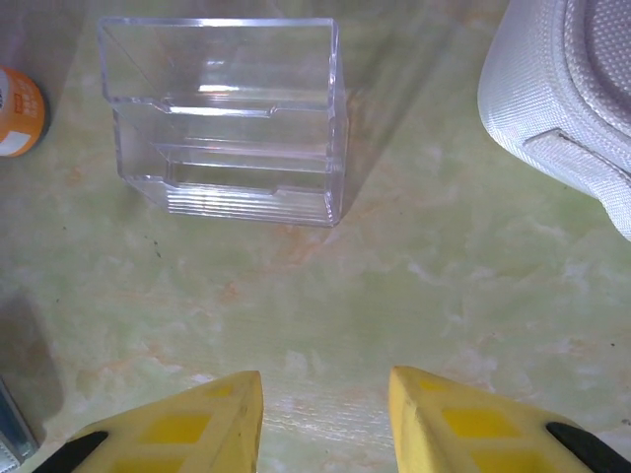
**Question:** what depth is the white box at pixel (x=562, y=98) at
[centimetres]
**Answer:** Close to 11.6 centimetres.

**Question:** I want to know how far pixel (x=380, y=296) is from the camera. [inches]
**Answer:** Estimated at 8.4 inches.

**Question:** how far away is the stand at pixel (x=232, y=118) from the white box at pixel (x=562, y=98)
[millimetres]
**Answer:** Around 163 millimetres.

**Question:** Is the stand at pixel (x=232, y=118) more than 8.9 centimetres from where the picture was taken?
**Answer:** yes

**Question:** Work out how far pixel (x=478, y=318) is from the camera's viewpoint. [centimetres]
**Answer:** The depth is 20.7 centimetres.

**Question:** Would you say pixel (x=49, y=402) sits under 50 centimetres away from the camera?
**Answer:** yes

